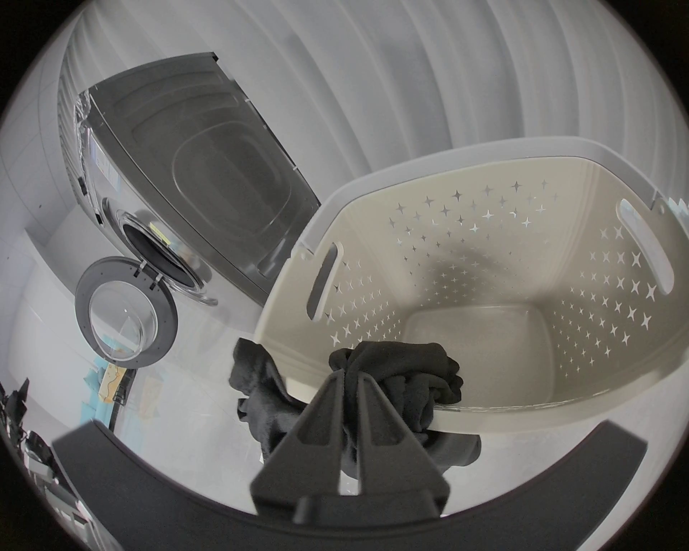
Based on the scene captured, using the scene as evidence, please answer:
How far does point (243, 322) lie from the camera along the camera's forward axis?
0.599 m

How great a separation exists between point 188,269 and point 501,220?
0.627 m

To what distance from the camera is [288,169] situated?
492 millimetres

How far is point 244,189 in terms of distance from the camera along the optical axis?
0.367m

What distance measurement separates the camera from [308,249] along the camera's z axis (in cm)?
21.1

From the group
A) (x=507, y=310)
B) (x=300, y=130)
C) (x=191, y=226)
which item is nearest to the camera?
(x=191, y=226)

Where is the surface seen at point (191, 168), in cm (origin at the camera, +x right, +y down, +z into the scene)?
(-29.3, -20.5, 25.9)

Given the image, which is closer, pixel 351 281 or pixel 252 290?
pixel 351 281

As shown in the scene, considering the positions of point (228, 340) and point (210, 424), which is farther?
point (228, 340)

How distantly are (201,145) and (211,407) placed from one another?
0.915 m

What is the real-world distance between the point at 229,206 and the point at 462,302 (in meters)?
0.553

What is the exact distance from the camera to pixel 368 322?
0.299m

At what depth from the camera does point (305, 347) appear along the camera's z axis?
17.7 cm

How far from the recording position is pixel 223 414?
0.524 metres

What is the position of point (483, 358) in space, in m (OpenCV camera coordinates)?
(0.292, 0.176, 0.319)

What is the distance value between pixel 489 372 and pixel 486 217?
30.9 cm

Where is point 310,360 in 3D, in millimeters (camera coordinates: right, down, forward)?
(-36, 86, 178)

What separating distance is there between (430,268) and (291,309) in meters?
0.270

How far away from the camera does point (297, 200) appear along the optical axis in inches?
20.45

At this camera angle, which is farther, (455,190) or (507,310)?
(507,310)

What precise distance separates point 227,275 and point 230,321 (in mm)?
459

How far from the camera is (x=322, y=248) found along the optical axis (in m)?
0.229

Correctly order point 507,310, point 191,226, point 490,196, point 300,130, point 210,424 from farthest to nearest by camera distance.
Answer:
1. point 210,424
2. point 300,130
3. point 507,310
4. point 191,226
5. point 490,196
